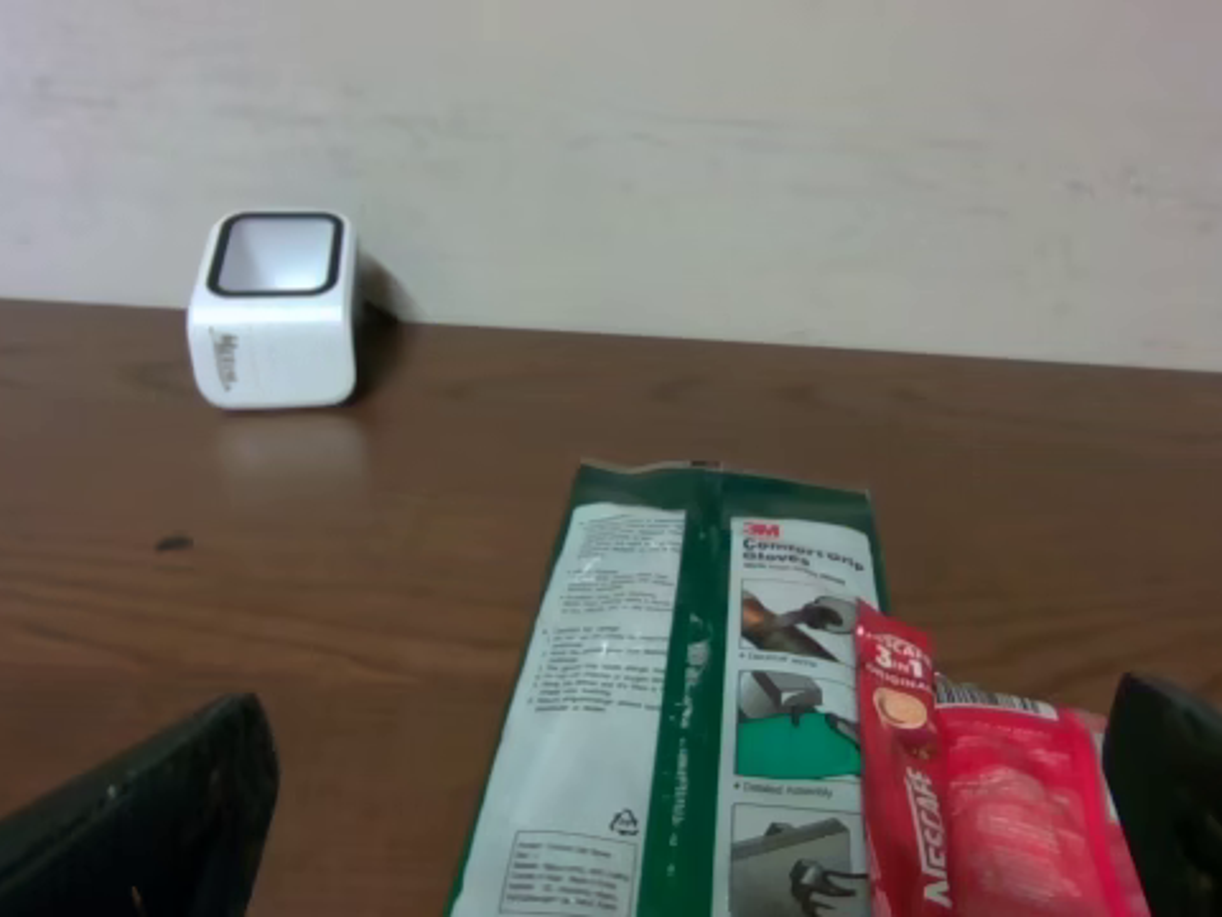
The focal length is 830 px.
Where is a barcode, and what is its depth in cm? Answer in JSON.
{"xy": [955, 696], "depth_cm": 28.1}
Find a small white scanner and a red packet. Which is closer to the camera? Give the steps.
Small white scanner: at (271, 319), depth ≈ 45.4 cm
Red packet: at (905, 831), depth ≈ 23.1 cm
Comparison: 23.1 < 45.4
Answer: red packet
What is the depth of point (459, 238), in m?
0.576
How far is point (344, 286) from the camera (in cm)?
48.3
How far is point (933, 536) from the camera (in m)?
0.427
